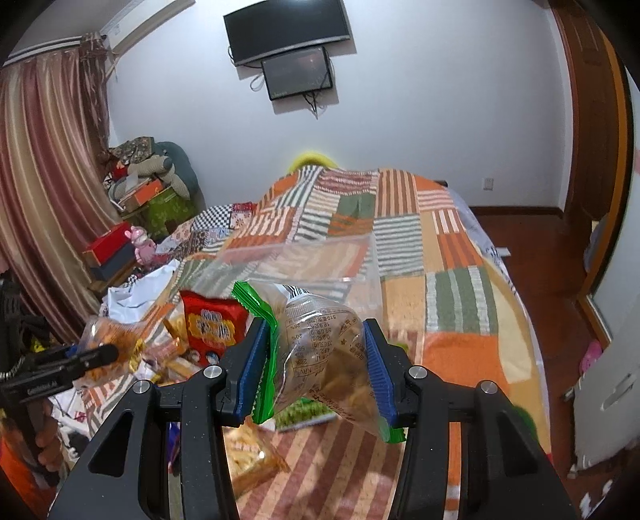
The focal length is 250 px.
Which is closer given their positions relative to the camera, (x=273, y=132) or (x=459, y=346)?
(x=459, y=346)

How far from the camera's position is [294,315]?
0.378 feet

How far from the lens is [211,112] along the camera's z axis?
1.38 m

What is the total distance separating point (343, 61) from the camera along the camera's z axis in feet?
3.59

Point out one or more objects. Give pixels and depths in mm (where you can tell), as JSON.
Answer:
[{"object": "red snack bag", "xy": [214, 324], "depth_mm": 243}, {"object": "clear plastic box", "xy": [312, 268]}, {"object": "patchwork bedspread", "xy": [460, 288], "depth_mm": 295}]

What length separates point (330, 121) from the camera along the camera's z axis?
1.36 meters

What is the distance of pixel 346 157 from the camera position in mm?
1490

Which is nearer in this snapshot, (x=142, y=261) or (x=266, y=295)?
(x=266, y=295)

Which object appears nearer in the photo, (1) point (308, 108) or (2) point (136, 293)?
(2) point (136, 293)

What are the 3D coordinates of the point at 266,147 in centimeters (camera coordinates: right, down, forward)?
(-31.1, -79.6, 151.4)

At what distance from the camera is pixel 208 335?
9.78 inches

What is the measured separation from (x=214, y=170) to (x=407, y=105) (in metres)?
1.41

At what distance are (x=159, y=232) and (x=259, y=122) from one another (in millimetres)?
992

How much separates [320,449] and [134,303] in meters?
0.83

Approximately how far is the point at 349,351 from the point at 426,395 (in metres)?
0.06

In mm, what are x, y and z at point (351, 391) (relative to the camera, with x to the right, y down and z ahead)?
(20, 66, 117)

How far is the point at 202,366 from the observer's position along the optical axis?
25.5 centimetres

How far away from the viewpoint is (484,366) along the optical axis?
8.25 inches
